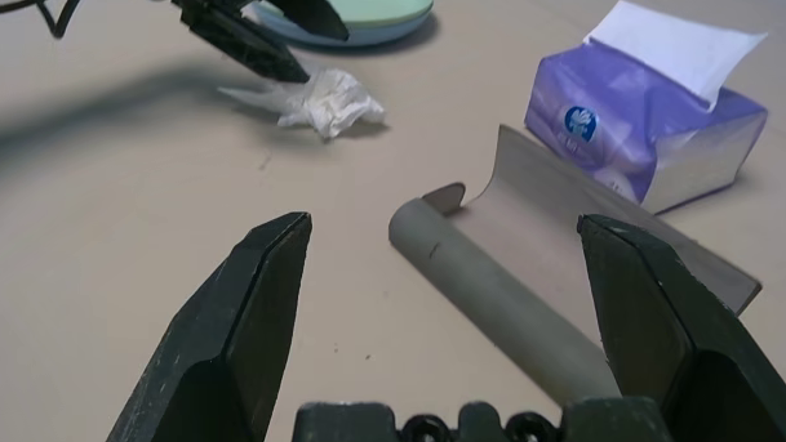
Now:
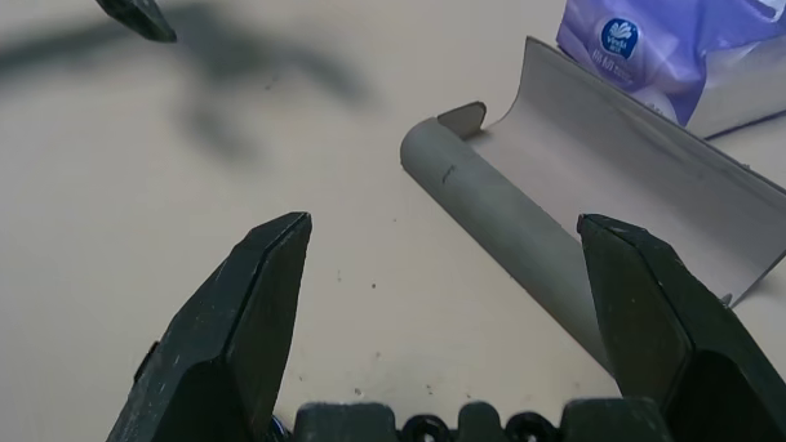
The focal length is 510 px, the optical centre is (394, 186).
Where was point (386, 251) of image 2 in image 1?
[379, 324]
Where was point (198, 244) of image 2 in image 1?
hidden
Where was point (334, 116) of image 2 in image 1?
[325, 195]
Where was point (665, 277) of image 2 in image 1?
on the gripper
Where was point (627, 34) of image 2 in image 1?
[587, 120]
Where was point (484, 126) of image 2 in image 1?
[463, 203]
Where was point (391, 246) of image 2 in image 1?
[383, 319]
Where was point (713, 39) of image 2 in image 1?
[660, 126]
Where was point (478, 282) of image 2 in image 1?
[465, 351]
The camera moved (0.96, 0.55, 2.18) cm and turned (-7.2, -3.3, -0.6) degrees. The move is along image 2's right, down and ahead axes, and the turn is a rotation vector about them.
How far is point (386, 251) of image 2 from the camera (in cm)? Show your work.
Match in image 1: (379, 324)
Lens distortion: small
Corrected for the turn = (379, 324) rotated by (7.2, 3.3, 0.6) degrees = (407, 257)
Parallax in x = 407 − 386 = 21 px
Pixels from centre = 407 − 394 = 13 px
Depth = (focal length × move right − pixels from centre × move ahead) / parallax = (510 × 0.96 − 13 × 2.18) / 21 = (489.6 − 28.34) / 21 = 461.26 / 21 = 22.0 cm
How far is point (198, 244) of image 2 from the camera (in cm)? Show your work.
Match in image 1: hidden, so can't triangulate
Estimated depth ≈ 22.1 cm
